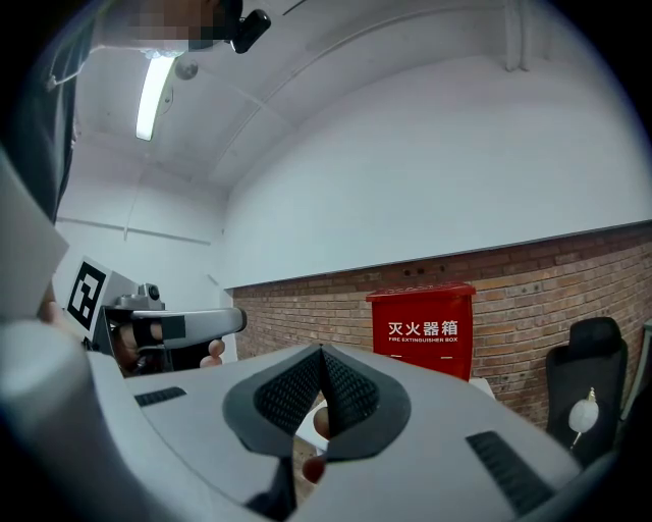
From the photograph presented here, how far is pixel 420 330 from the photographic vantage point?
16.92 inches

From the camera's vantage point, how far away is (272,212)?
145.6 centimetres

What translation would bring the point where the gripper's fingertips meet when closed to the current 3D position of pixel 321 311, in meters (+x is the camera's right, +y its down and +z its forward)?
(-0.002, 0.270, 1.066)

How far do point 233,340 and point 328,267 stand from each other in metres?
2.110

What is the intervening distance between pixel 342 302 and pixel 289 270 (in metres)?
0.486

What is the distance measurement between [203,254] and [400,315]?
264.9 cm

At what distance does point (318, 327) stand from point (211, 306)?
187.0 cm

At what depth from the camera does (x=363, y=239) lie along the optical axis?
0.869m

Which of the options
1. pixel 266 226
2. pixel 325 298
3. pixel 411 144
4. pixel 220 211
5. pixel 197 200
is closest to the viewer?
pixel 411 144

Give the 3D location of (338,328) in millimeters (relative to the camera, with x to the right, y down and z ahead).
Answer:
(117, 425, 1068)

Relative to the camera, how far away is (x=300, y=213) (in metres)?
1.207

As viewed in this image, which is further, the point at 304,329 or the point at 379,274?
the point at 304,329

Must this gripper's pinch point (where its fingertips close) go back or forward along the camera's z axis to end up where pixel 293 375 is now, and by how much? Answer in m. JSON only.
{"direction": "back", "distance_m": 0.028}

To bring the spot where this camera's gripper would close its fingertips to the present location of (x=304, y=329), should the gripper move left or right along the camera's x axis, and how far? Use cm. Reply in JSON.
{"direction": "left", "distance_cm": 15.1}

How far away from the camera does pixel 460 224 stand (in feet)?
1.849

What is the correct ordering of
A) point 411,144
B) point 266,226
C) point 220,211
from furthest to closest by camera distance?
point 220,211
point 266,226
point 411,144

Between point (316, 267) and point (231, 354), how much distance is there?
2146 mm

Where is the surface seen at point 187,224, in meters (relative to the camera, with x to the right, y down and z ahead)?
(-2.050, -0.689, 1.855)

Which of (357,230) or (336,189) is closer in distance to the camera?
(357,230)

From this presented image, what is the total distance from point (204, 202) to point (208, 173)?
0.470m

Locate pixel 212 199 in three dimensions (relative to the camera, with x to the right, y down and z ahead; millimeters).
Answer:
(-1888, -1212, 2174)

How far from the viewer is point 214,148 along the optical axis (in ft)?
4.857

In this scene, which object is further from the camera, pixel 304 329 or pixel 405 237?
pixel 304 329

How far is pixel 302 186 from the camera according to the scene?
48.62 inches

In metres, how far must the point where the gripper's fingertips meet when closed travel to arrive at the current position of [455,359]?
0.535

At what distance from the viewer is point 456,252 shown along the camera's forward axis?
1.888ft

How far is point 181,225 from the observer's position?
1.778 meters
